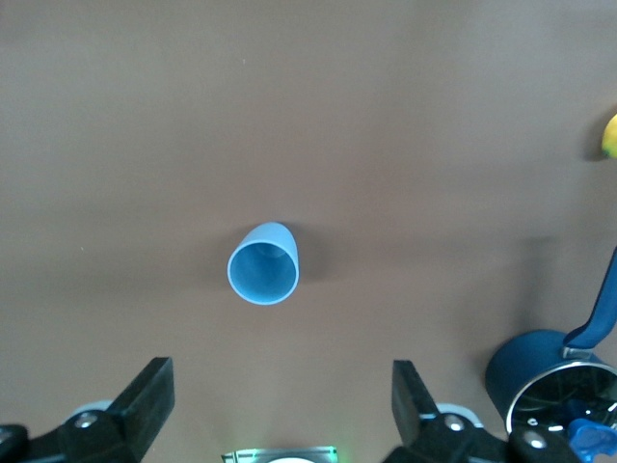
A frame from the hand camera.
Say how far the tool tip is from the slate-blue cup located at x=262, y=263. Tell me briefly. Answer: The distance from the fingertips to the slate-blue cup located at x=262, y=263 is 33.1 cm.
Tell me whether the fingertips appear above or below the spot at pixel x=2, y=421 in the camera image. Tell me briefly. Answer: In the camera image, the fingertips are above the spot at pixel x=2, y=421.
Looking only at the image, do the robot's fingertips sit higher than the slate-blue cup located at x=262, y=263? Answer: No.
